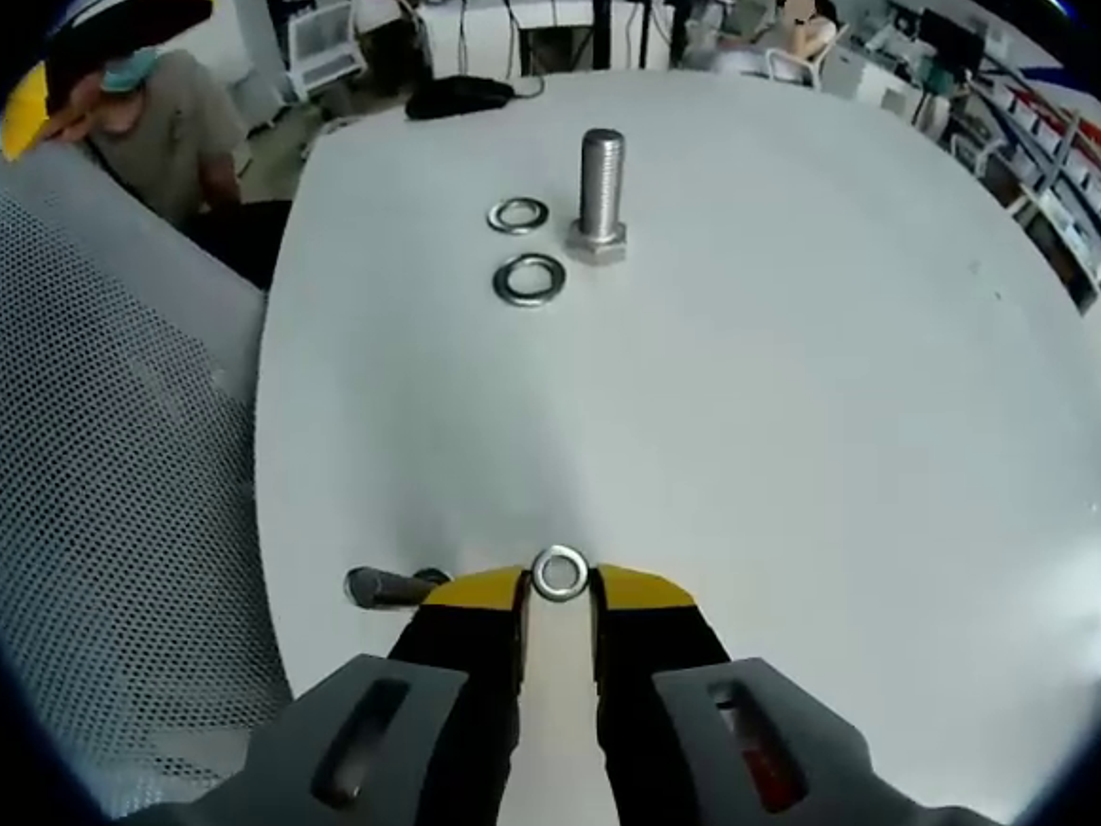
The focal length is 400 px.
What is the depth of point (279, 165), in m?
1.961
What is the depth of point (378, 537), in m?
0.133
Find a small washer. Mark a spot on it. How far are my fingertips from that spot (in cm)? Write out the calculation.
Where the fingertips would meet: pixel (583, 554), depth ≈ 12.8 cm
Small washer: pixel (503, 283), depth ≈ 18.9 cm
Forward = object depth - fingertip depth = 18.9 - 12.8 = 6.1 cm
Right of the fingertips ≈ -3.4 cm
Down from the fingertips ≈ -10.7 cm
Straight-line distance = √(forward² + right² + down²) = √(6.1² + (-3.4)² + (-10.7)²) = 12.8 cm
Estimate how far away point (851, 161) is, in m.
0.288
